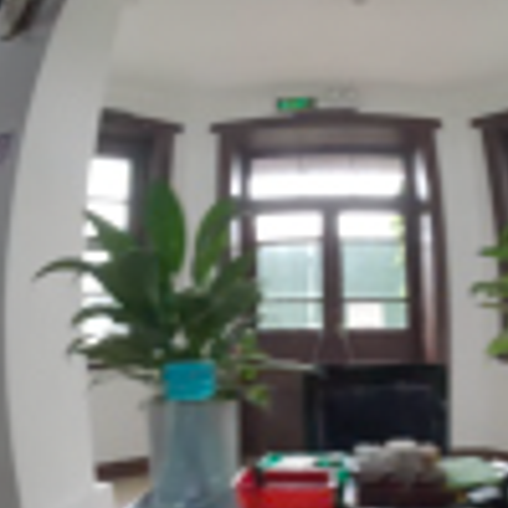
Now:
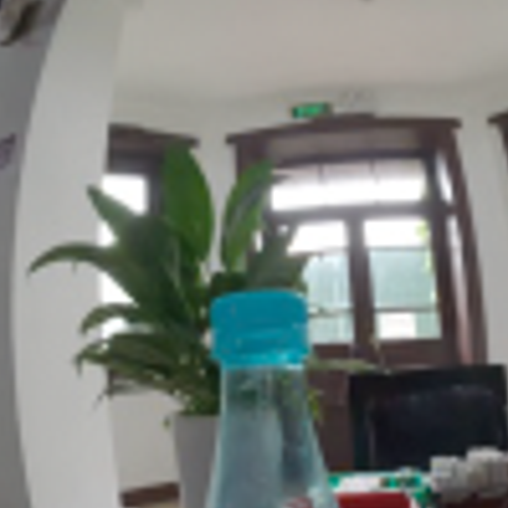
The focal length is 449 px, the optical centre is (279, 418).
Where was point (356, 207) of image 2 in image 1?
[333, 199]
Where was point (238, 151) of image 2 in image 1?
[222, 139]
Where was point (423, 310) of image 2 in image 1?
[391, 302]
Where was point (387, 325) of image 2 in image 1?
[355, 315]
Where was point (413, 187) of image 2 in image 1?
[390, 182]
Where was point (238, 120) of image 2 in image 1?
[224, 110]
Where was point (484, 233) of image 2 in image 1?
[457, 232]
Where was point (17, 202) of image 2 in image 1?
[11, 205]
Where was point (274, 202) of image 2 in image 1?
[253, 191]
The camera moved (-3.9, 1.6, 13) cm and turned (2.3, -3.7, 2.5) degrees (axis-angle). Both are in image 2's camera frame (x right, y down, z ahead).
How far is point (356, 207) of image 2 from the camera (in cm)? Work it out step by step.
In image 1: (333, 199)
Lens distortion: too large to triangulate
Estimated depth ≈ 375.6 cm
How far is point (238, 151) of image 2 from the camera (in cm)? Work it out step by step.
In image 1: (222, 139)
Lens distortion: too large to triangulate
Estimated depth ≈ 349.5 cm
